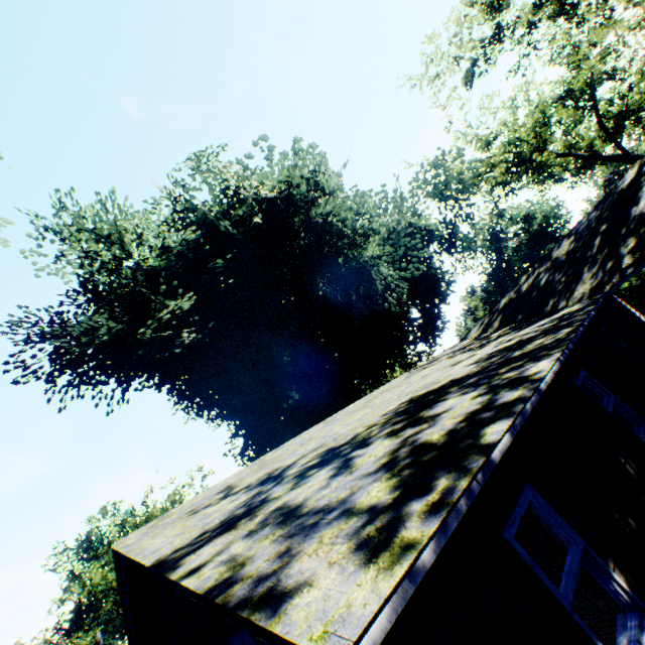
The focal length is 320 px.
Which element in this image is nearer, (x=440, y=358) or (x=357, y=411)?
(x=357, y=411)

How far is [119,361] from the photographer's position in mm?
12867

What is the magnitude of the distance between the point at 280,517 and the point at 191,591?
87 cm

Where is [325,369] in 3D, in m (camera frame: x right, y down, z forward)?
(0.16, 3.07, 21.09)

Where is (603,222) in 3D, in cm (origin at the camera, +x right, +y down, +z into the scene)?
(921, -329, 1059)

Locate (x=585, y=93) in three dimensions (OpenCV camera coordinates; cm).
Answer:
(2138, -1867, 2627)

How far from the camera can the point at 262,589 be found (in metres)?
1.94

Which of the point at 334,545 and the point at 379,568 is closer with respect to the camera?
the point at 379,568

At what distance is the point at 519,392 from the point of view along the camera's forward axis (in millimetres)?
3344

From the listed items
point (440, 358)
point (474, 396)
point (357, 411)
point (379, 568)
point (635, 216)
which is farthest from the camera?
point (440, 358)

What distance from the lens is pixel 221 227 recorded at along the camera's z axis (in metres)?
17.0

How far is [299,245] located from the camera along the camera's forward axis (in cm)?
1866

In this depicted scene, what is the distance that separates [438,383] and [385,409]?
3.94 ft

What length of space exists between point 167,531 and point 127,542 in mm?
1383

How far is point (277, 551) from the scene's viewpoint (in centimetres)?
235

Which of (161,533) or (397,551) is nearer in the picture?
(397,551)

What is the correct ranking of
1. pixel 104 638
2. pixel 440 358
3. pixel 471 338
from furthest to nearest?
pixel 104 638 > pixel 471 338 > pixel 440 358

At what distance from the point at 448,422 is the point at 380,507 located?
5.14 feet

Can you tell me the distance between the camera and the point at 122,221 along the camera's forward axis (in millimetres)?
14172

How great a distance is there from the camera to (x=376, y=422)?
18.1ft

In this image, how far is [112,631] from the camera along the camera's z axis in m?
75.2

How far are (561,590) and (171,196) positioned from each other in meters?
22.1

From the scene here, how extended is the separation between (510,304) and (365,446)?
1198 centimetres
